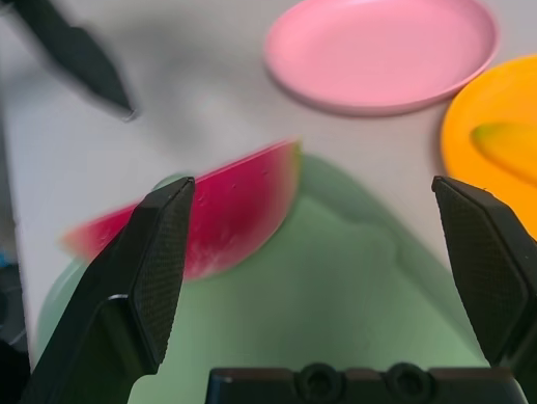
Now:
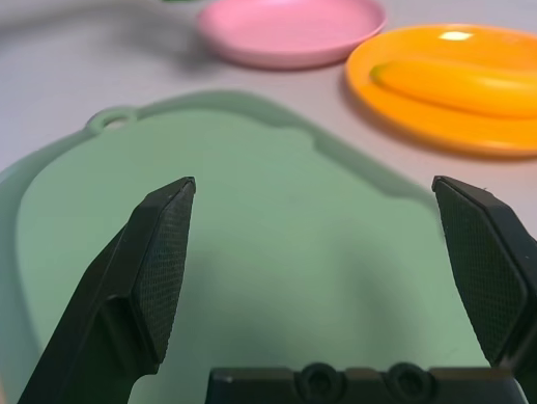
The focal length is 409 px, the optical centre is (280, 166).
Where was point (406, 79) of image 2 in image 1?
[520, 154]
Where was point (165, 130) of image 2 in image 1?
hidden
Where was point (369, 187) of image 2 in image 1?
[458, 323]
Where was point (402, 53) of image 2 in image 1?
[516, 93]
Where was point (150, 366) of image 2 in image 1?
on the gripper
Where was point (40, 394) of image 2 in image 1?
on the gripper
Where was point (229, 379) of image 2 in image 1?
on the gripper
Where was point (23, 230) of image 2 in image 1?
hidden
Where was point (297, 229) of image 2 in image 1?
hidden
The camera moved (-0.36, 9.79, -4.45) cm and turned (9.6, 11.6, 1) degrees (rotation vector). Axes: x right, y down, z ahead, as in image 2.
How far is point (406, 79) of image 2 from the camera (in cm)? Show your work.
In image 1: (520, 154)
Lens distortion: small
Corrected for the turn = (520, 154) rotated by (-9.6, -11.6, -1) degrees = (421, 218)
Parallax in y = 218 - 79 = 139 px
Pixels from centre = 218 - 166 = 52 px
Depth = (focal length × move down - pixels from centre × move ahead) / parallax = (409 × 9.79 - 52 × (-4.45)) / 139 = (4004.11 - (-231.4)) / 139 = 4235.51 / 139 = 30.5 cm
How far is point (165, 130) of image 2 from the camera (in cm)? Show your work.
In image 1: hidden, so can't triangulate
Estimated depth ≈ 29.6 cm
